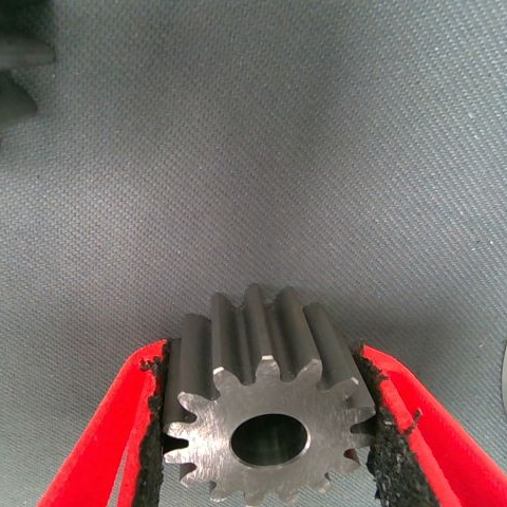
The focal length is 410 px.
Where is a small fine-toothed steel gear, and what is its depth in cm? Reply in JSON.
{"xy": [268, 404], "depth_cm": 7.2}
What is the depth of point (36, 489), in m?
0.125
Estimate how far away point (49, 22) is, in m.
0.069
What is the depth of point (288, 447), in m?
0.081
